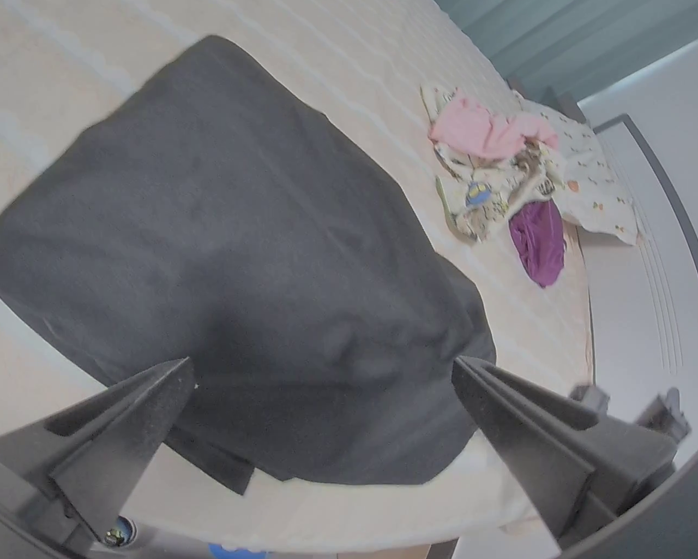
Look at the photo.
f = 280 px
- From where this photo was taken, how far away is the surface at column 175, row 64? No need to be exact.
- 13 cm
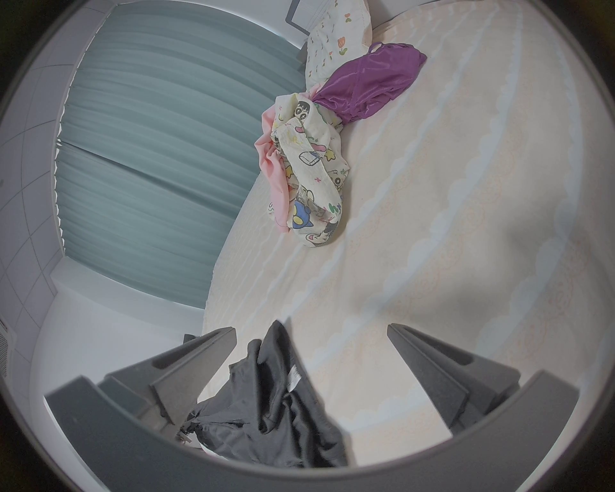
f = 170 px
- From where this photo was taken, how far away is the surface at column 164, row 229? No need to be exact.
- 145 cm
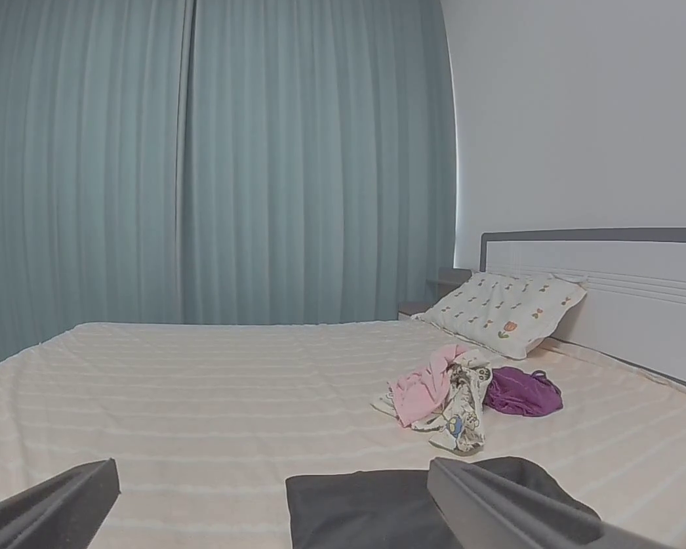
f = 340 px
- From where this photo was taken, how far away is the surface at column 404, row 543? No need to be exact.
- 33 cm
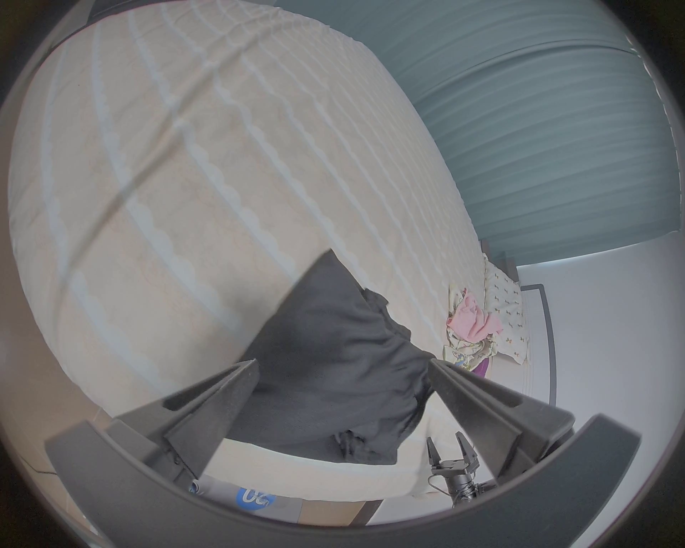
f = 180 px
- From where this photo was taken, how far away is the surface at column 274, row 162? No need to be exact.
- 19 cm
